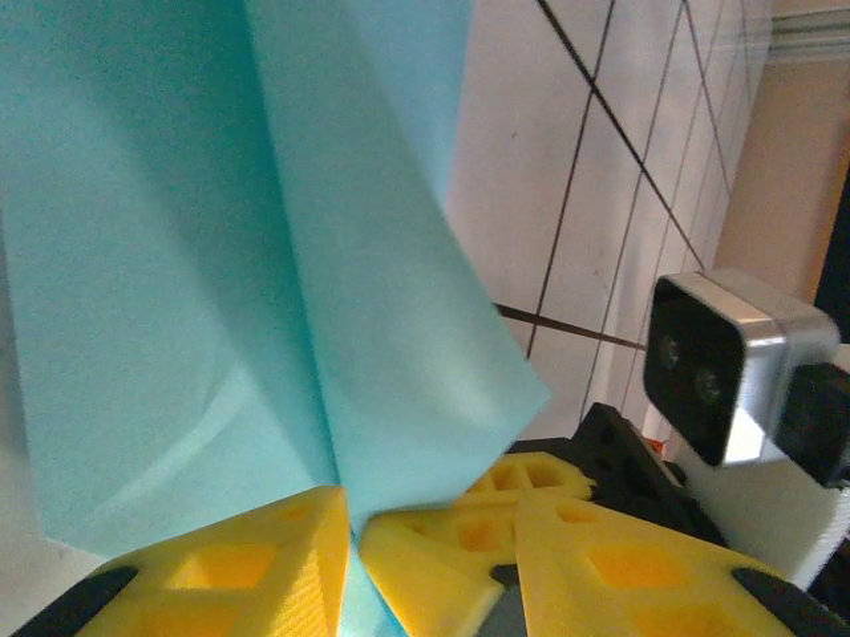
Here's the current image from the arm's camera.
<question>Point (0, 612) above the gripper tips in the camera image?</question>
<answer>No.</answer>
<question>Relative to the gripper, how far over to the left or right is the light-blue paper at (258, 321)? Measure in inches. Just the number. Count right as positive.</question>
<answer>-1.4</answer>
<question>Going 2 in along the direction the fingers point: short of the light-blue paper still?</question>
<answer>No.</answer>
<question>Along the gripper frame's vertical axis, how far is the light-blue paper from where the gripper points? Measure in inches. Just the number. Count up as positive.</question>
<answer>1.0</answer>
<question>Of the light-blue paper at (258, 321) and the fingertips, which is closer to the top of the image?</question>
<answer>The light-blue paper at (258, 321).</answer>
